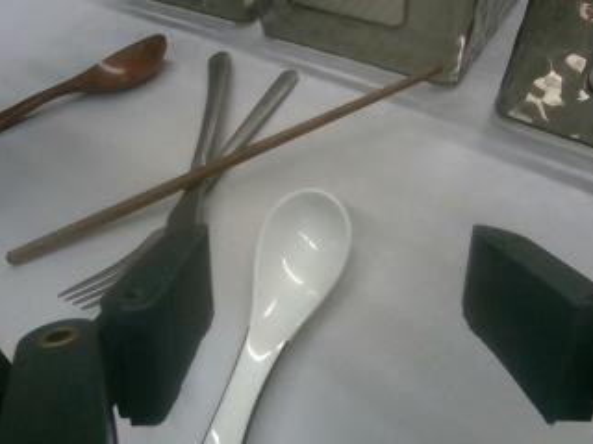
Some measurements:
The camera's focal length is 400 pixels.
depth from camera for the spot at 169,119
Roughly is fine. about 0.27 m
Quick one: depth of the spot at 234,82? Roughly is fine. about 0.28 m
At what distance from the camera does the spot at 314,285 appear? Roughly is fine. about 0.17 m
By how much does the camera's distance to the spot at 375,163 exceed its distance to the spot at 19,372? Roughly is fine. about 0.16 m
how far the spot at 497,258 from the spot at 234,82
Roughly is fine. about 0.23 m
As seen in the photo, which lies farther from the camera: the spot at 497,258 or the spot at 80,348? the spot at 497,258
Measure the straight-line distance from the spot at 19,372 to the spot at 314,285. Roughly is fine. about 0.12 m
